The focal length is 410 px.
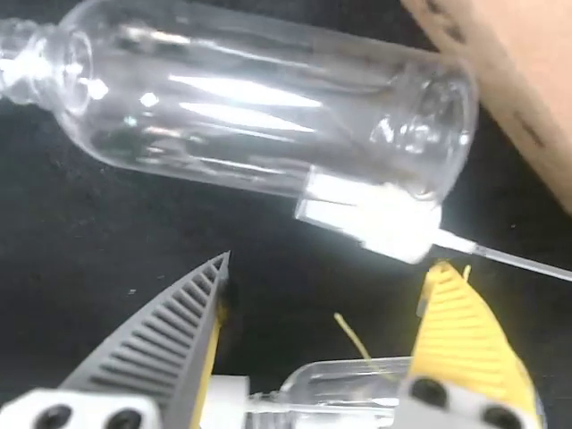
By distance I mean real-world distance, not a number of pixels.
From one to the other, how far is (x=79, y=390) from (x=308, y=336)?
0.347 ft

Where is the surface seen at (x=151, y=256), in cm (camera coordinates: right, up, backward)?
(-5.0, -1.9, -16.2)

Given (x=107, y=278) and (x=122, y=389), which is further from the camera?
(x=107, y=278)

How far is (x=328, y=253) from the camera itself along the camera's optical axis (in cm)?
15.9

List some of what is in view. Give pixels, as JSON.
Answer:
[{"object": "cardboard box", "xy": [509, 80]}]

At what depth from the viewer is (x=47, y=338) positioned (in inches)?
7.27

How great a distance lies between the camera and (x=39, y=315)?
179 mm

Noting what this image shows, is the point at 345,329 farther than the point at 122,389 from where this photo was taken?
Yes

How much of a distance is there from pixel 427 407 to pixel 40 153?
0.466 ft

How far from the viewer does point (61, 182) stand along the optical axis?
148mm

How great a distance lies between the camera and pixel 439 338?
11.6 centimetres

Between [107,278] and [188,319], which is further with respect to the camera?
[107,278]

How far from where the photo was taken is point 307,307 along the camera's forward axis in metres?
0.172

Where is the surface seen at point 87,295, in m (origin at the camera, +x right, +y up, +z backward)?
(-0.081, -0.037, -0.173)

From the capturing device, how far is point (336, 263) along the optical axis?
16.1cm

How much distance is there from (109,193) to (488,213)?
13.9 centimetres

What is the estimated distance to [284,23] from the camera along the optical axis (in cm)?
12.3

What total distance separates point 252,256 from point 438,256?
0.073m
